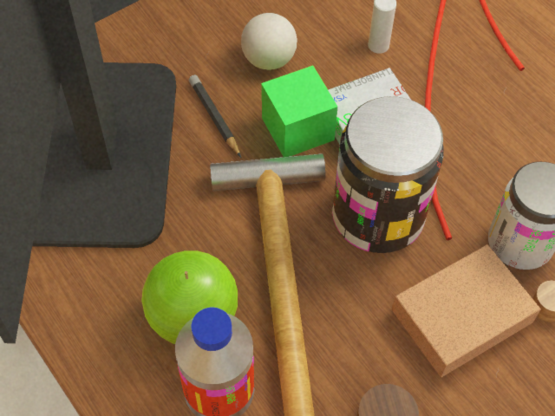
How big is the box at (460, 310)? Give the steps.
Actual size ~ 10.7 cm
Endpoints: (413, 339), (515, 278)
Size in the image = sqrt((515 - 413)**2 + (339 - 278)**2) = 119 px
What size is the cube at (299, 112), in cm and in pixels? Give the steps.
Actual size ~ 7.7 cm
Endpoints: (286, 75), (313, 147)
Size in the image = sqrt((313 - 286)**2 + (147 - 75)**2) = 77 px
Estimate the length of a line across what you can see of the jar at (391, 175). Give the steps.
Actual size ~ 8.6 cm
Endpoints: (337, 162), (435, 186)
Size in the image = sqrt((435 - 337)**2 + (186 - 162)**2) = 101 px
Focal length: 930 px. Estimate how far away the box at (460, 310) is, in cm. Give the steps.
Depth = focal length * actual size / size in the image = 930 * 10.7 / 119 = 83.6 cm
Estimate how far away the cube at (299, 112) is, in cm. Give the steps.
Depth = focal length * actual size / size in the image = 930 * 7.7 / 77 = 93.0 cm
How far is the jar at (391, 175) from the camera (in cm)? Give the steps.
Depth = focal length * actual size / size in the image = 930 * 8.6 / 101 = 79.2 cm
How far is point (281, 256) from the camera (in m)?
0.84
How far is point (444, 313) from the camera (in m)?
0.81
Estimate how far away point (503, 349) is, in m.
0.83
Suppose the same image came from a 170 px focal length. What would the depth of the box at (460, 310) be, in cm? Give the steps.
Depth = focal length * actual size / size in the image = 170 * 10.7 / 119 = 15.3 cm
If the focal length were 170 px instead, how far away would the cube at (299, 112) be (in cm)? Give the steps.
Depth = focal length * actual size / size in the image = 170 * 7.7 / 77 = 17.0 cm
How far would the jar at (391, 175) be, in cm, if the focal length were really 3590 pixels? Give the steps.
Depth = focal length * actual size / size in the image = 3590 * 8.6 / 101 = 305.7 cm
